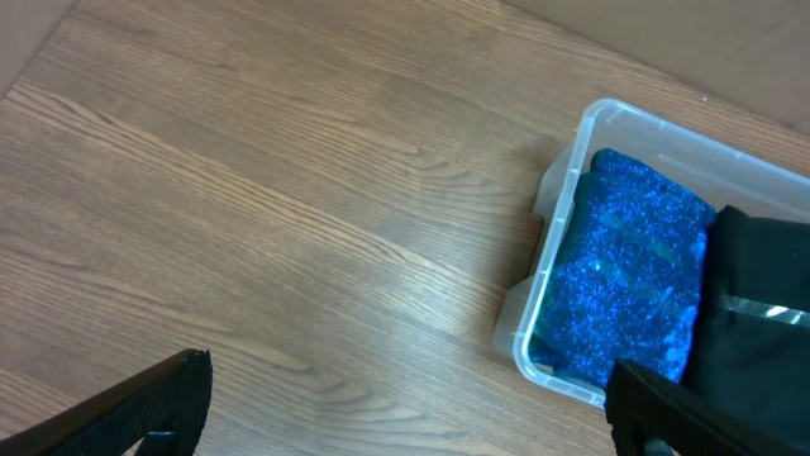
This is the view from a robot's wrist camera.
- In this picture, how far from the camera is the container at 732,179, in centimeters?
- Around 42 centimeters
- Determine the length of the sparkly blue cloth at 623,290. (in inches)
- Around 8 inches
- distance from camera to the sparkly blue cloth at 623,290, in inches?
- Around 14 inches
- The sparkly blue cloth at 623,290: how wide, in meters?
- Around 0.13 meters
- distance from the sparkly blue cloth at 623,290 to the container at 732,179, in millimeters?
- Around 189 millimeters
